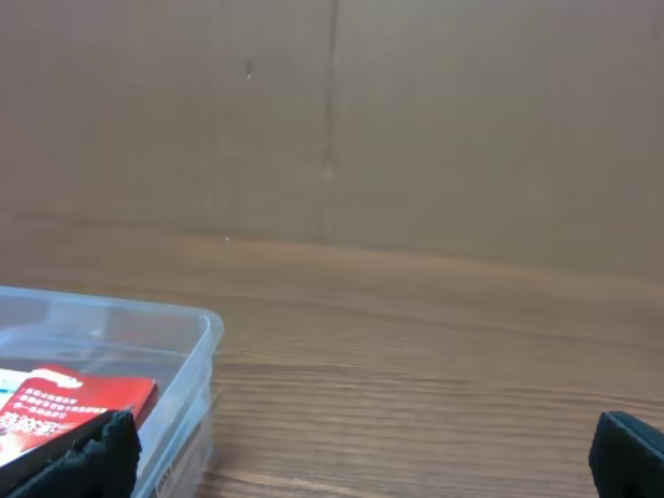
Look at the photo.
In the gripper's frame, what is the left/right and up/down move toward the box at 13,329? Left: 9.1 in, down: 3.9 in.
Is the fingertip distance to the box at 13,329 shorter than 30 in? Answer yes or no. Yes.
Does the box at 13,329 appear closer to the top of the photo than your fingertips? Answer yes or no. Yes.
